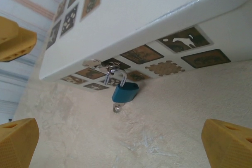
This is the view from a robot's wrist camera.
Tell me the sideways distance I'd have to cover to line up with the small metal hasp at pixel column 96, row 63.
2.1 centimeters to the left
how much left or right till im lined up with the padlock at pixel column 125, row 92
0.5 centimeters to the right
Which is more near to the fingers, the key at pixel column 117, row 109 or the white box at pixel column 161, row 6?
the white box
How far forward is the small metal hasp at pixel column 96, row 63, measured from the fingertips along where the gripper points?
6.3 centimeters
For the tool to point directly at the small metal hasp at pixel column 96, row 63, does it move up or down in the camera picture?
up
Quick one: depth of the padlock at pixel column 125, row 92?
17.8 centimeters
